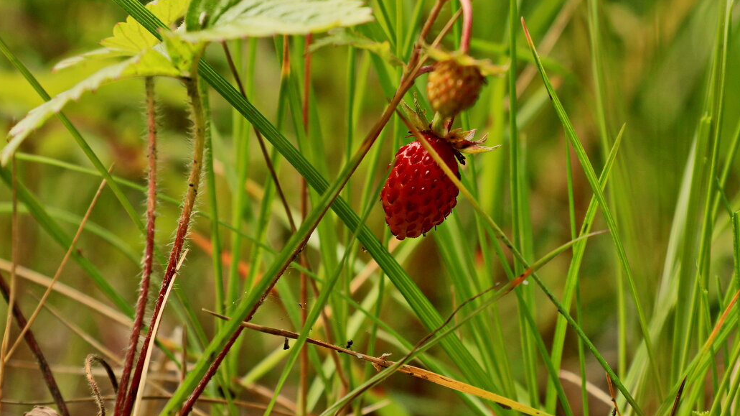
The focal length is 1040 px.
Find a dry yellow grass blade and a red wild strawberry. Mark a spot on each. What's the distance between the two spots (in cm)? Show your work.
Dry yellow grass blade: at (438, 382), depth ≈ 16.9 cm
Red wild strawberry: at (419, 188), depth ≈ 15.7 cm
Difference across the image ≈ 3.2 cm
Depth difference = 16.9 - 15.7 = 1.2 cm
Total distance = √(difference across the image² + depth difference²) = √(3.2² + 1.2²) = 3.4 cm
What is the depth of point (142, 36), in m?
0.149
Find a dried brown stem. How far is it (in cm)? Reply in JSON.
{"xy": [325, 203], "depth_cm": 13.7}
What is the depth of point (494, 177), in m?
0.221
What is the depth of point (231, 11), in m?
0.137
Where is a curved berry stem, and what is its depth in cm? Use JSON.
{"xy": [462, 5], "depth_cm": 13.4}
